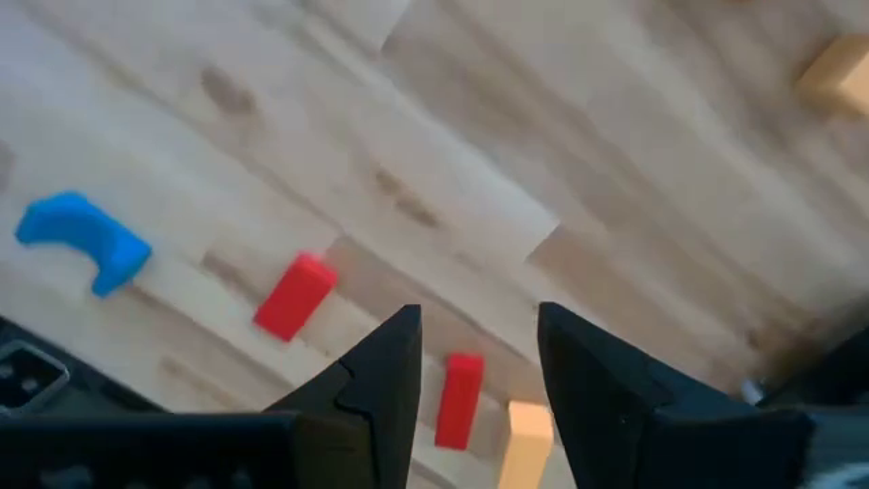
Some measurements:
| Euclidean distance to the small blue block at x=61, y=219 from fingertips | 30.2cm |
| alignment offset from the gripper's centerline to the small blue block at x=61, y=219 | Left: 25.1cm, down: 2.5cm |
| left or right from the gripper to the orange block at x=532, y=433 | Right |
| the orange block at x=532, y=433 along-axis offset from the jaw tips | 14.1cm |
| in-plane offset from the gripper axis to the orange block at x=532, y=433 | Right: 5.2cm, down: 17.1cm |
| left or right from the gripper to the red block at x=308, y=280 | Left |
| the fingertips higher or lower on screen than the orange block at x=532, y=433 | Higher |
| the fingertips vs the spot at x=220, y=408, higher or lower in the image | Higher |
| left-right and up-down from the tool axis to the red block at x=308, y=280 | Left: 9.6cm, down: 6.5cm |
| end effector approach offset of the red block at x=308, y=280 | 16.3cm |
